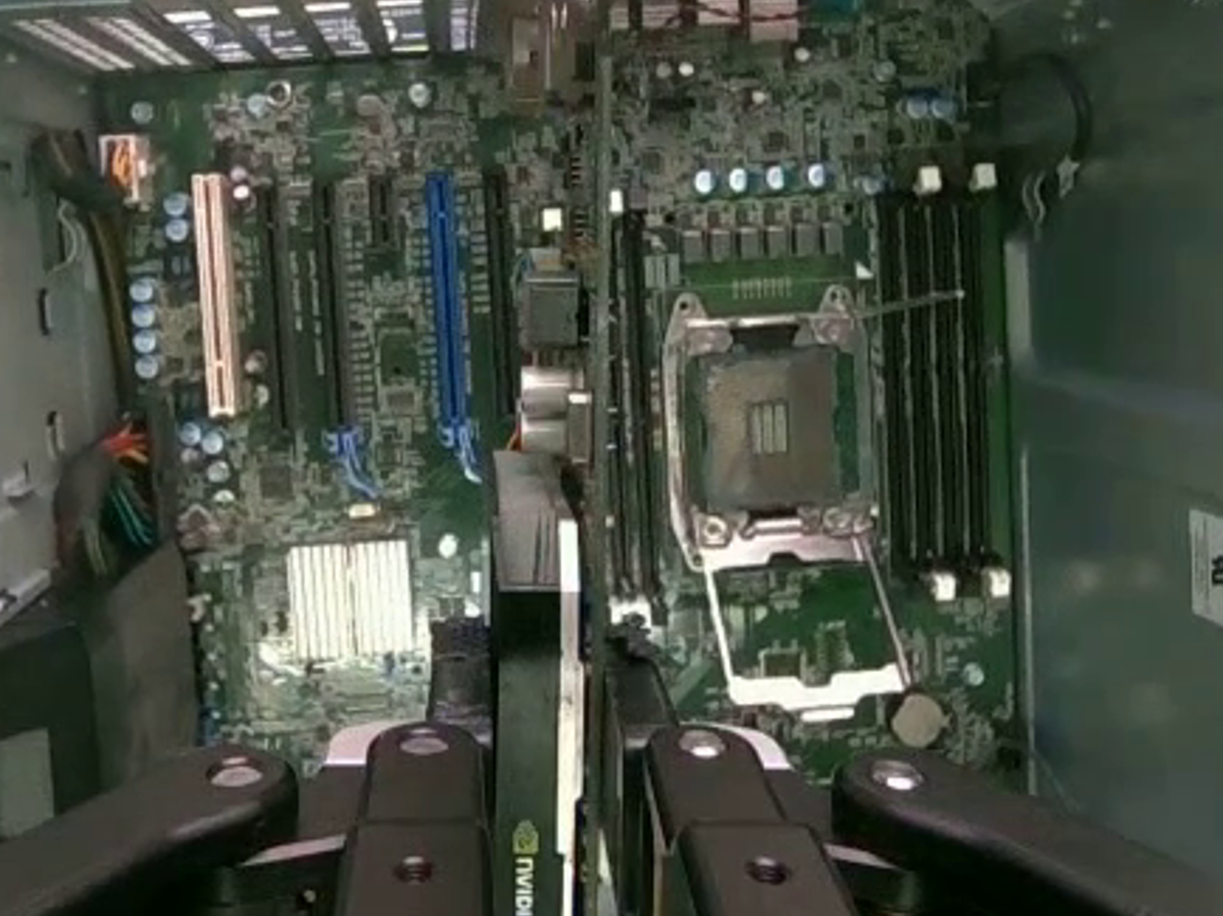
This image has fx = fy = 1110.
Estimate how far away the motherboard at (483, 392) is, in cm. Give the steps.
True span ≈ 31.2 cm
Opposite edges: (145, 414), (1000, 360)
Span in the image = √((1000 − 145)² + (414 − 360)²) = 857 px
Distance = focal length × true span ÷ span in the image = 1110 × 31.2 ÷ 857 = 40.4 cm
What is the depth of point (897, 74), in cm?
40.6
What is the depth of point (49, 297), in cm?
35.0
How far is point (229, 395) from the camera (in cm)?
39.1
